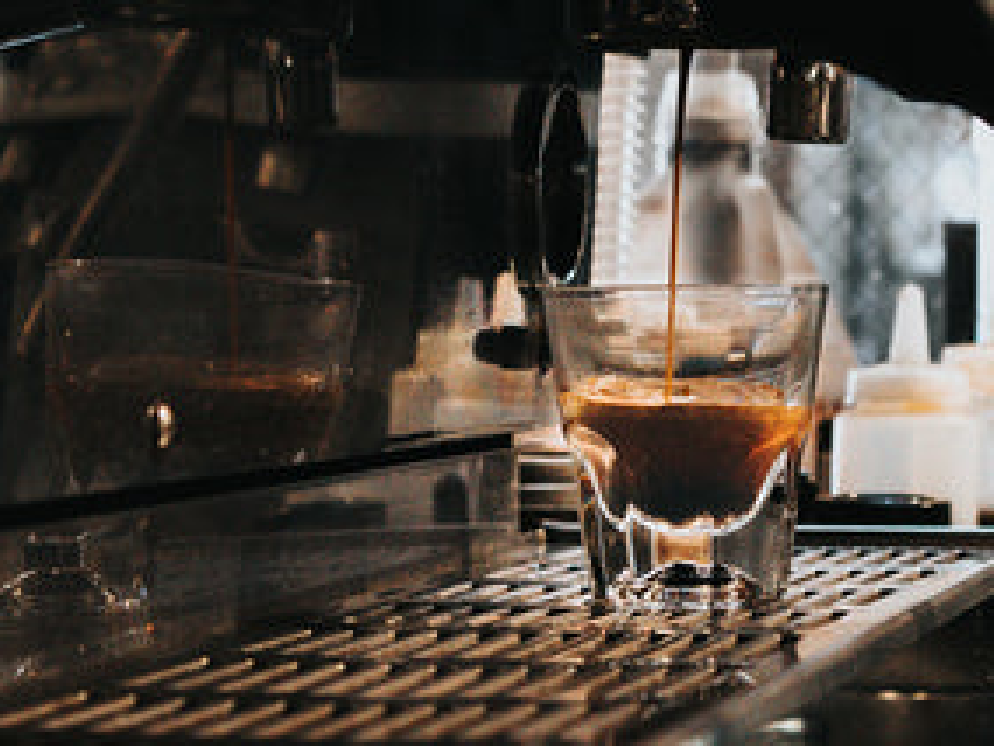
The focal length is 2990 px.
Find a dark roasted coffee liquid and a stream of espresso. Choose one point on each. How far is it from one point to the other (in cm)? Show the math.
Dark roasted coffee liquid: at (684, 446), depth ≈ 82.0 cm
Stream of espresso: at (677, 218), depth ≈ 87.9 cm
Gap in the image plane ≈ 6.5 cm
Depth gap = 87.9 − 82.0 = 5.9 cm
Distance = √(gap in the image plane² + depth gap²) = √(6.5² + 5.9²) = 8.8 cm
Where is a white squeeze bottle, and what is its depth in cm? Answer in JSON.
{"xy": [908, 422], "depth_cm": 132.8}
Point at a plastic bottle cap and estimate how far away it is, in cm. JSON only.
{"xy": [908, 369], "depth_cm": 134.4}
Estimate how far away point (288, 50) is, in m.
0.808
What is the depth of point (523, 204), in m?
0.990
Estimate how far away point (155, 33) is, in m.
0.750
